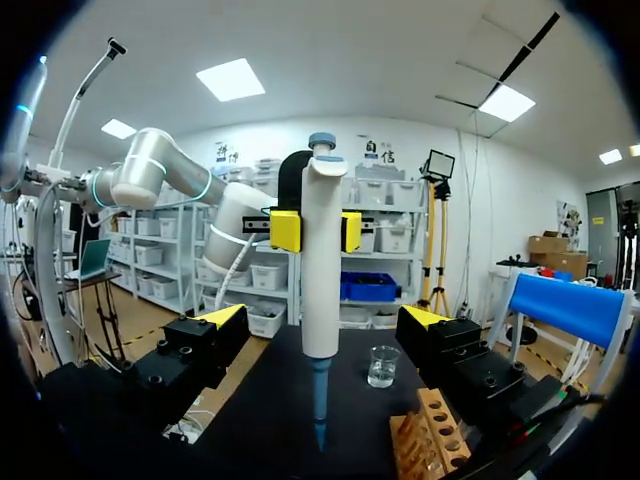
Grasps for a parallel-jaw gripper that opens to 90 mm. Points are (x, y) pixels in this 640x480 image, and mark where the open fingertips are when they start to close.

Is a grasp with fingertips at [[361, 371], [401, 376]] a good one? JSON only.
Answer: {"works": false, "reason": "slips"}

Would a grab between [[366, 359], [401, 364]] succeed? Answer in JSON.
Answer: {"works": true}

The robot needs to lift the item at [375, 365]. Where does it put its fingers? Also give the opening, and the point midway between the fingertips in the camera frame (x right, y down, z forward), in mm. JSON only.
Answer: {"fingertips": [[365, 361], [402, 365]], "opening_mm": 83, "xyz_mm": [128, 280, 378]}

